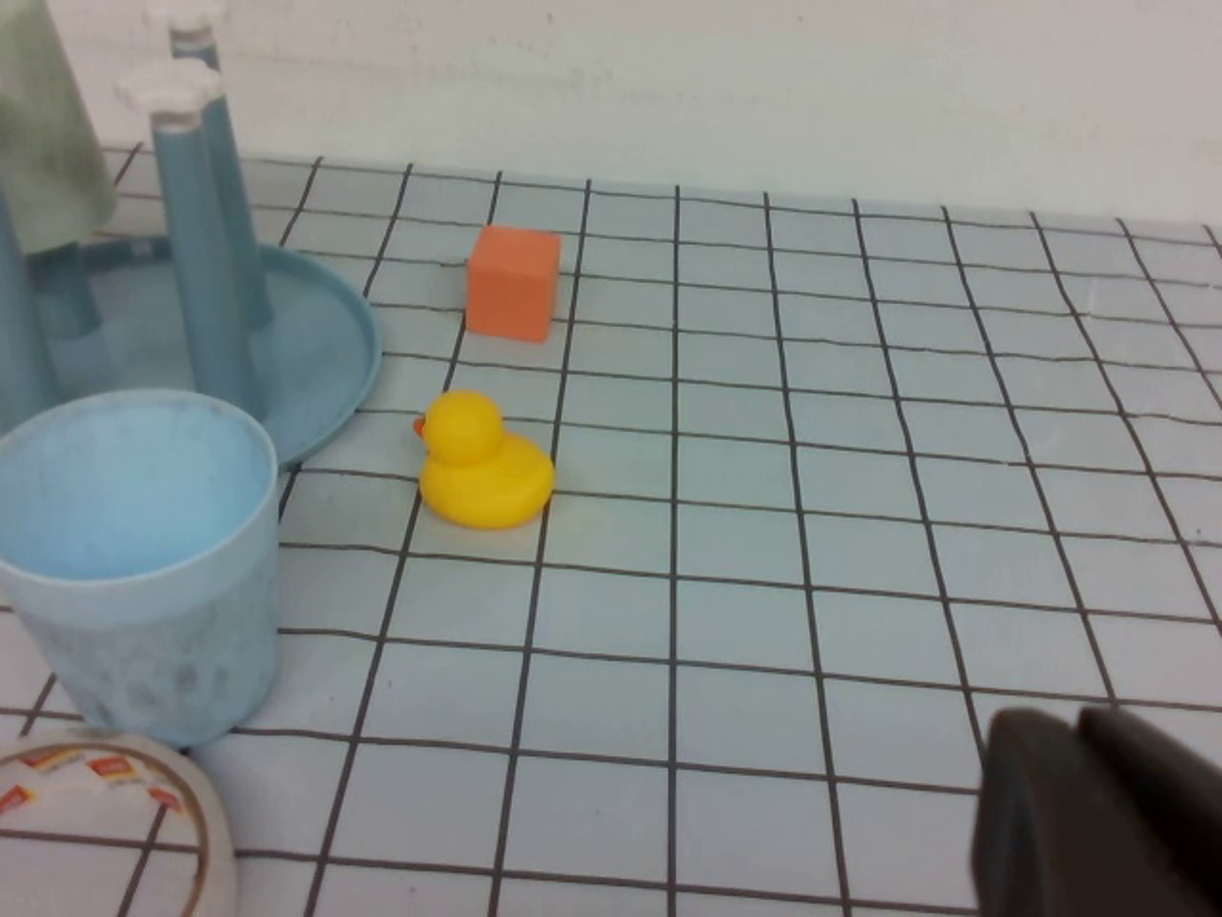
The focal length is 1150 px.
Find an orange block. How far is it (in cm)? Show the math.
Location: (514, 281)
Edges: (505, 339), (519, 227)
Size in pixels = √((519 - 505)² + (339 - 227)²) = 113 px
Physical size ≈ 4.6 cm
Distance from the camera = focal length × physical size / size in pixels = 1150 × 4.6 / 113 = 46.8 cm
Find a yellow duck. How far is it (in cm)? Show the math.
Location: (482, 463)
Edges: (424, 417), (528, 521)
Size in pixels = √((528 - 424)² + (521 - 417)²) = 147 px
Physical size ≈ 5.0 cm
Distance from the camera = focal length × physical size / size in pixels = 1150 × 5.0 / 147 = 39.1 cm
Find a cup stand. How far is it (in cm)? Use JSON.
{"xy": [287, 346], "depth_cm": 45.0}
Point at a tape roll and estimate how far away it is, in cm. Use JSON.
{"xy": [105, 810], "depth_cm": 30.1}
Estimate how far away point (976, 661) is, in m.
0.366
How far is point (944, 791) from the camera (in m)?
0.329
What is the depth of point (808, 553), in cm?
39.6
